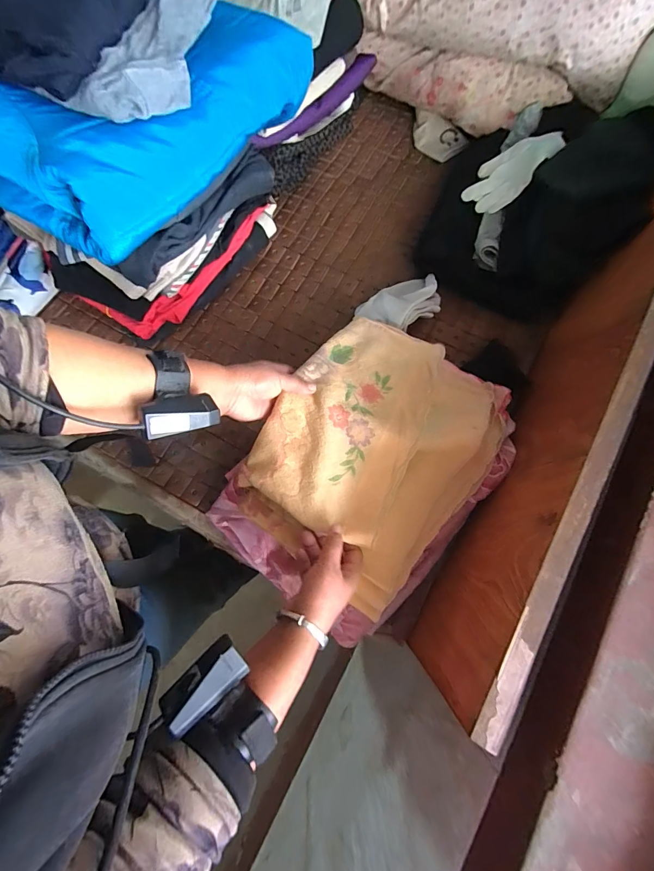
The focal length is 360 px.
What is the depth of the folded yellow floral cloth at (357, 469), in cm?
50.2
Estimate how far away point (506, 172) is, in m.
0.614
